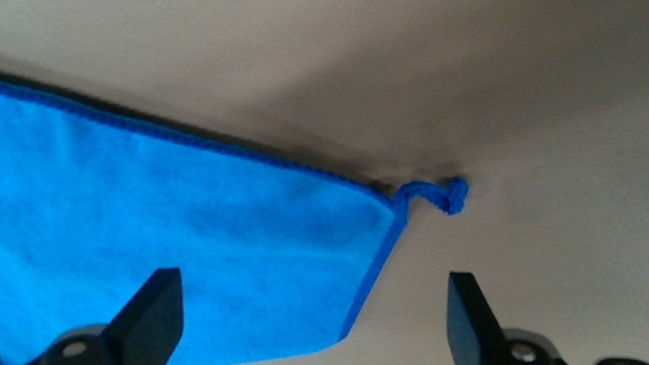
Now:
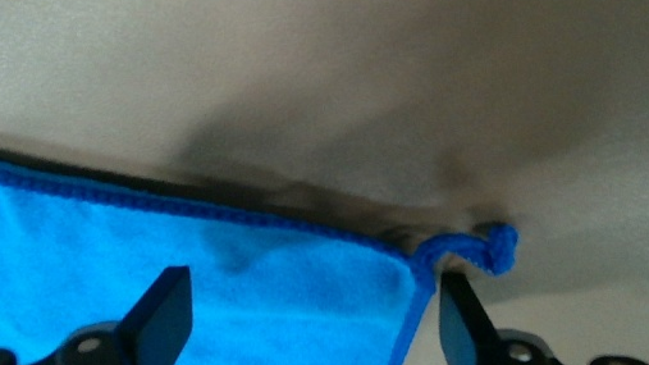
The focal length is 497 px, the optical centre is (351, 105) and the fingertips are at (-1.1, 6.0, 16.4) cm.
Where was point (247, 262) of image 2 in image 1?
[259, 202]
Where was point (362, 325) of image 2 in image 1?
[339, 264]
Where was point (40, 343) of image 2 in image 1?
[44, 275]
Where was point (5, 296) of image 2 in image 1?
[23, 226]
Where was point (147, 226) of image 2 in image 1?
[182, 165]
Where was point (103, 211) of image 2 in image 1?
[147, 150]
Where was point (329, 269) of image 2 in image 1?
[325, 210]
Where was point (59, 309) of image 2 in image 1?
[73, 241]
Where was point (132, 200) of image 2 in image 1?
[183, 139]
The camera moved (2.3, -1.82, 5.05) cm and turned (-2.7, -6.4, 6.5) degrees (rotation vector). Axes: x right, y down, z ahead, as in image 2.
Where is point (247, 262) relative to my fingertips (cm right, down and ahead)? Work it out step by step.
Same point in image 1: (259, 202)
Lens distortion: small
With the camera's turn undone = (259, 202) rotated by (2.7, 6.4, -6.5) degrees = (326, 183)
Disparity in x = 326 - 247 = 79 px
Pixels from centre = 326 - 351 = -25 px
Depth = (focal length * move right - pixels from centre * move ahead) / disparity = (497 * 2.3 - (-25) * 5.05) / 79 = (1143.1 - (-126.25)) / 79 = 1269.35 / 79 = 16.1 cm
Right of the camera = (x - centre x) * depth / focal length = (247 - 351) * 16.1 / 497 = -3.4 cm
Down from the camera = (y - centre y) * depth / focal length = (262 - 105) * 16.1 / 497 = 5.1 cm
From the fingertips = (right, down, depth) - fingertips = (-3.4, 5.1, 16.1) - (-1.1, 6.0, 16.4) = (-2.3, -0.9, -0.3) cm
Between the fingers? maybe
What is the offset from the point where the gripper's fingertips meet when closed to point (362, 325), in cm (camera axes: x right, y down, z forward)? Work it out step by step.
Same point in image 1: (339, 264)
Lens distortion: small
With the camera's turn undone = (339, 264) rotated by (2.7, 6.4, -6.5) degrees = (411, 237)
Disparity in y = 237 - 325 = -88 px
Pixels from centre = 237 - 105 = 132 px
Depth = (focal length * move down - pixels from centre * move ahead) / disparity = (497 * (-1.82) - 132 * 5.05) / (-88) = (-904.54 - 666.6) / (-88) = -1571.14 / (-88) = 17.9 cm
Right of the camera = (x - centre x) * depth / focal length = (362 - 351) * 17.9 / 497 = 0.4 cm
Down from the camera = (y - centre y) * depth / focal length = (325 - 105) * 17.9 / 497 = 7.9 cm
From the fingertips = (right, down, depth) - fingertips = (0.4, 7.9, 17.9) - (-1.1, 6.0, 16.4) = (1.5, 1.9, 1.5) cm
Between the fingers? no
